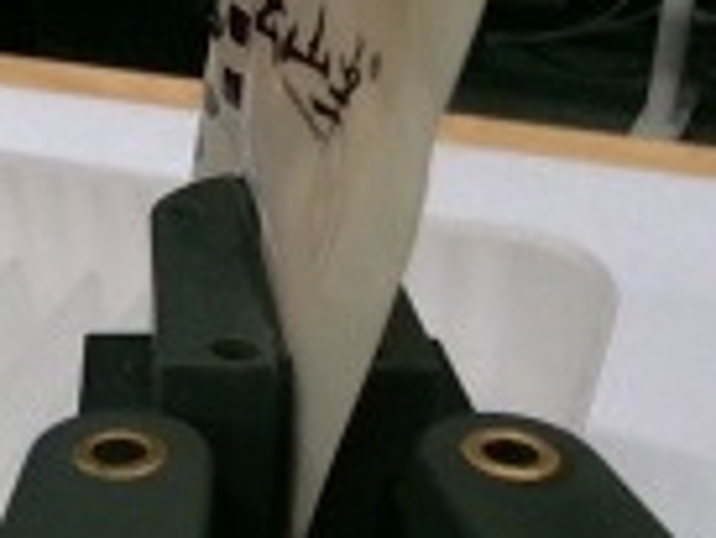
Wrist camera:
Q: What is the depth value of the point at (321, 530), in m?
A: 0.086 meters
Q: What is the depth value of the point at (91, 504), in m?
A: 0.068 meters
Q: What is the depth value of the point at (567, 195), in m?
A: 0.462 meters
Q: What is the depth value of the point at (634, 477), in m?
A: 0.341 meters
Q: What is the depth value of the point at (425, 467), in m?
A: 0.075 meters
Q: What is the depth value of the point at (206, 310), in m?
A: 0.088 meters
